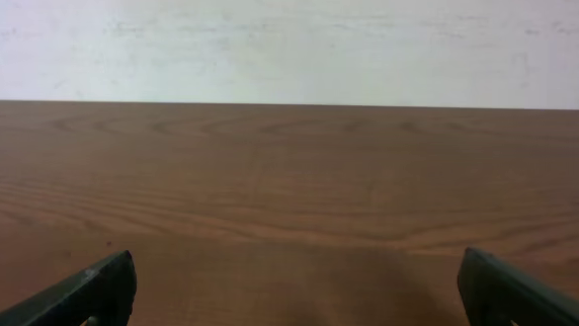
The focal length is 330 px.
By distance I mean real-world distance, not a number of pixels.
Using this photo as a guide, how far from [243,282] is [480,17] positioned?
1.684ft

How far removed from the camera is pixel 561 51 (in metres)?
0.50

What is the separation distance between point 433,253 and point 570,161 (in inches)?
10.76

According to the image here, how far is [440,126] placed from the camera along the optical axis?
20.61 inches

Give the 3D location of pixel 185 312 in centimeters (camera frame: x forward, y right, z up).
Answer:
(27.3, -8.5, -12.3)

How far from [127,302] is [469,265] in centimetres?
9.6

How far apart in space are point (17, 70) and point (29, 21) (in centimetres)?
11.8

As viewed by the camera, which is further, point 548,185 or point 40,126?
point 40,126

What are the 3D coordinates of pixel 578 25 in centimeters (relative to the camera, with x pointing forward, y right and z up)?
(48.2, 43.8, 20.8)

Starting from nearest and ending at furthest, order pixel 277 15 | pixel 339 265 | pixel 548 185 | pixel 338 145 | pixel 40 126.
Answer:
pixel 339 265, pixel 548 185, pixel 338 145, pixel 277 15, pixel 40 126

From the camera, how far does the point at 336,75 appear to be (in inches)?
22.64

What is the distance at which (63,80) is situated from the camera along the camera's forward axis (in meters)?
0.67

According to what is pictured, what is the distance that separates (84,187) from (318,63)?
0.40 meters

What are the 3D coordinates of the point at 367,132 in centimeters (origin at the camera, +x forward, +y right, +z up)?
(51.6, 12.4, 4.9)

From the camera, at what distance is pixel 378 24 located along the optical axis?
522 millimetres

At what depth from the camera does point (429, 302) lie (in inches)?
10.58

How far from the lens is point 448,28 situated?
0.51m

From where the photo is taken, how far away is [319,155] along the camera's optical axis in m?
0.47

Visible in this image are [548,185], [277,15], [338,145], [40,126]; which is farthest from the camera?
[40,126]

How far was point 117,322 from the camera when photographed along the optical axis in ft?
0.29

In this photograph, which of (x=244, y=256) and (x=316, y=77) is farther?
(x=316, y=77)

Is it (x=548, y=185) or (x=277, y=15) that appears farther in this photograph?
(x=277, y=15)

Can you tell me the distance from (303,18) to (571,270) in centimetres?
47.3
